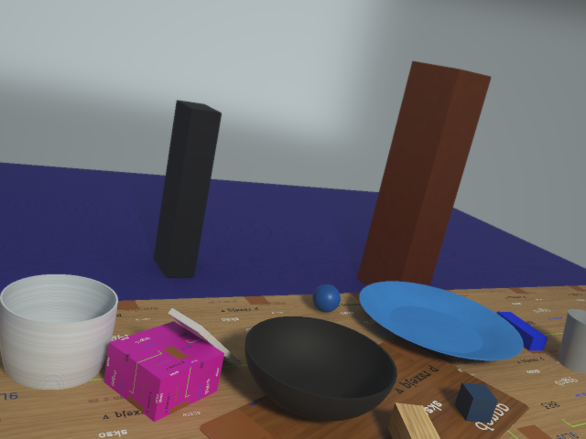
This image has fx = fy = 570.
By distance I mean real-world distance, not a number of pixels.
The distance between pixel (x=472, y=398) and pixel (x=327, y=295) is 26.6 centimeters.
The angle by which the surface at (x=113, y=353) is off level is 89 degrees.
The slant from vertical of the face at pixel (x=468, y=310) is 66 degrees.
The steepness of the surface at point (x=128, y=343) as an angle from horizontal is 0 degrees.
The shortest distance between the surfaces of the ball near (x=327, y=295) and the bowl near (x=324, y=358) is 13.6 centimeters.
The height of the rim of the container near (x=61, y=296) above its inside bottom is 7.6 centimeters.
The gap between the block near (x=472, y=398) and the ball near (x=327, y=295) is 23.1 centimeters.
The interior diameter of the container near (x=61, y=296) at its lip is 10.9 centimeters.
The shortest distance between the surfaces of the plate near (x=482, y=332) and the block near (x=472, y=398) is 7.4 centimeters.
